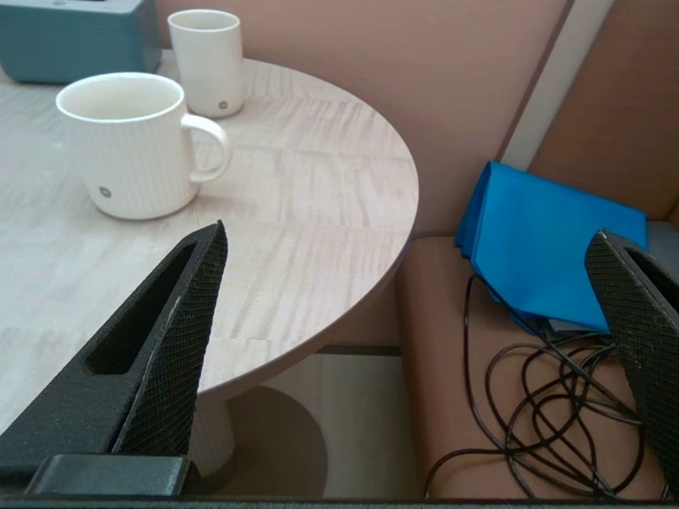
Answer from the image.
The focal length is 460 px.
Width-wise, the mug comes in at 10.9 centimeters.
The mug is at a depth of 33.2 centimeters.
